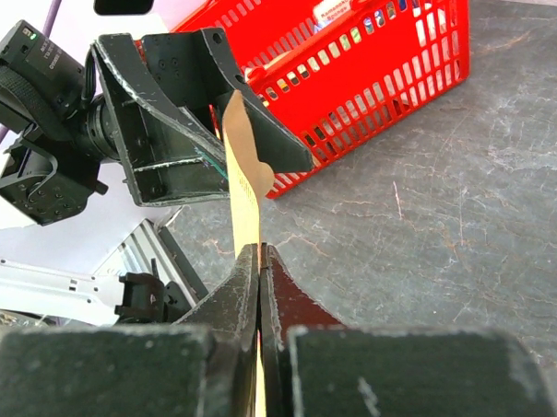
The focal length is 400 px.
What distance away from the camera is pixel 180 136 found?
0.22 metres

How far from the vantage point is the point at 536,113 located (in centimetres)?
54.3

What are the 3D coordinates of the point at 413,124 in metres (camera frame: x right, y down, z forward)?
(0.214, -0.134, 0.637)

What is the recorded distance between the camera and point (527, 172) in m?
0.51

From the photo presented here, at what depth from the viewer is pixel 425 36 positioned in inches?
20.96

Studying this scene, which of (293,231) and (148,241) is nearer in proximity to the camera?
(293,231)

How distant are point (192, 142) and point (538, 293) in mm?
417

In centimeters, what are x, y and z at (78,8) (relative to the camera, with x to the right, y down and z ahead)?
(-32.2, -32.3, 62.3)

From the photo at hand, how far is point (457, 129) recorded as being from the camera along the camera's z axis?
0.59 metres

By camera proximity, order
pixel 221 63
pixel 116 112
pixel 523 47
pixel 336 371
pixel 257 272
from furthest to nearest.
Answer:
1. pixel 523 47
2. pixel 221 63
3. pixel 116 112
4. pixel 257 272
5. pixel 336 371

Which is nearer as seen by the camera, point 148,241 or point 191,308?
point 191,308

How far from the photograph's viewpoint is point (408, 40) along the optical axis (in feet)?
1.72

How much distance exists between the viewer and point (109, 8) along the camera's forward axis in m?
0.24

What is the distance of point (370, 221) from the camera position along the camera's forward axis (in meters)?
0.59

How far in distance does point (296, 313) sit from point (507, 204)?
503 mm

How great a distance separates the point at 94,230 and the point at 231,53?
26.99 inches

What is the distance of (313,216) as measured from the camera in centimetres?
64.6

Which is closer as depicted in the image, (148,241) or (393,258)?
(393,258)

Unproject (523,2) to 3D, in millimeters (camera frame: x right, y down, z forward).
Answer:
(397, -336, 651)

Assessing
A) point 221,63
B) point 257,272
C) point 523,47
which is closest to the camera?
point 257,272

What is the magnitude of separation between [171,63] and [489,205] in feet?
1.42

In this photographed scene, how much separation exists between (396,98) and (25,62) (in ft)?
1.62

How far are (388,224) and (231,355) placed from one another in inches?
21.77
